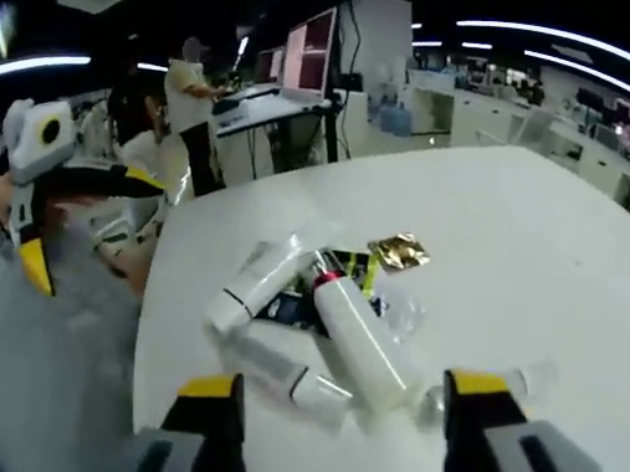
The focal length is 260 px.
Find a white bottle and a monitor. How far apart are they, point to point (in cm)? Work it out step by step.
White bottle: pixel (384, 373), depth ≈ 17.4 cm
Monitor: pixel (310, 46), depth ≈ 50.2 cm
Difference in the image plane ≈ 63.4 cm
Depth difference = 50.2 - 17.4 = 32.8 cm
Total distance = √(difference in the image plane² + depth difference²) = √(63.4² + 32.8²) = 71.4 cm
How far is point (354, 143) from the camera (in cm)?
224.5
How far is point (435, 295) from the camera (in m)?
0.268
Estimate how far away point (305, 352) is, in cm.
22.3
